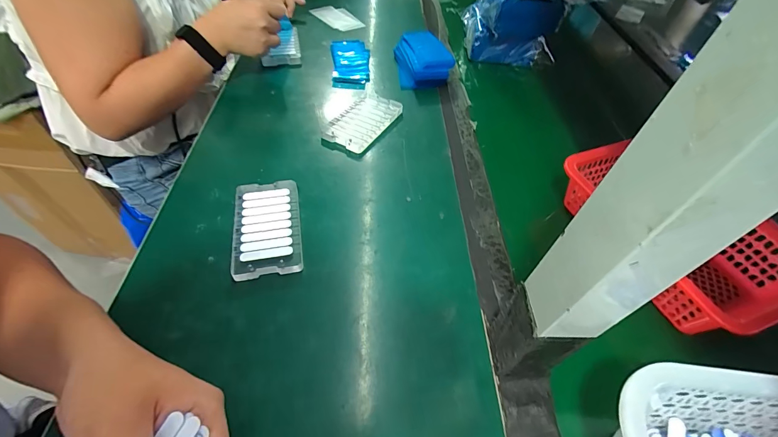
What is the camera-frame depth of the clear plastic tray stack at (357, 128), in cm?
51.0
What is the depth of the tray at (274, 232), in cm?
38.4
